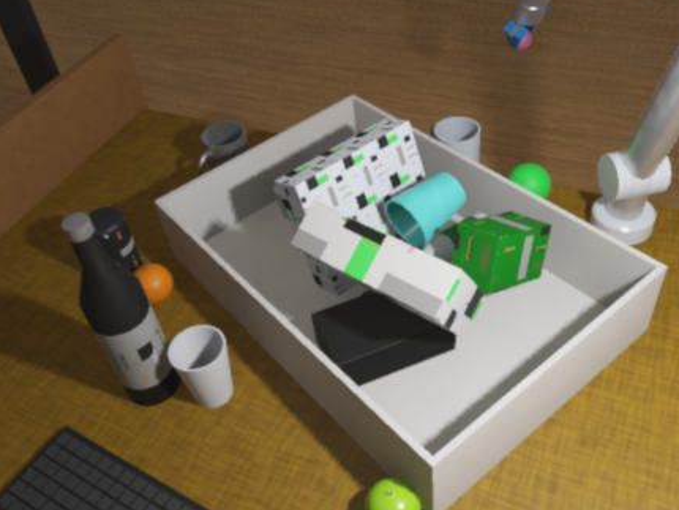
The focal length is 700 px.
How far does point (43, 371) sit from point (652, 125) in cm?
89.7

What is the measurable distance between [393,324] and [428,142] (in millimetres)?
338

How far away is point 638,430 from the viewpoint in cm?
84.0

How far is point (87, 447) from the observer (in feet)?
2.879

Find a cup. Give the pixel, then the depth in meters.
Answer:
[198, 354], 0.924 meters

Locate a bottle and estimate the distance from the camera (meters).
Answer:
(122, 318), 0.816 meters

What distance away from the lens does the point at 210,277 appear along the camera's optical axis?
1022 mm

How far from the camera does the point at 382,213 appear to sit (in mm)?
1026

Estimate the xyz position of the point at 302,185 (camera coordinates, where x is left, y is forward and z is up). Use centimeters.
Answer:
(5.0, 94.0, 9.4)

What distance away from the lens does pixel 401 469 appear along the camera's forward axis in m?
0.782

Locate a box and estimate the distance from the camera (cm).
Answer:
(378, 337), 89.9 cm

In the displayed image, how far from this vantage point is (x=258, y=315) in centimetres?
92.4

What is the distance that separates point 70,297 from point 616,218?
33.64 inches

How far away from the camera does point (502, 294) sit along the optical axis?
39.79 inches

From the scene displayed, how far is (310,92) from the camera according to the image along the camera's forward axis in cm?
268.2

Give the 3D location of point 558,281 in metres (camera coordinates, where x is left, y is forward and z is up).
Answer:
(-0.318, 1.017, -0.039)
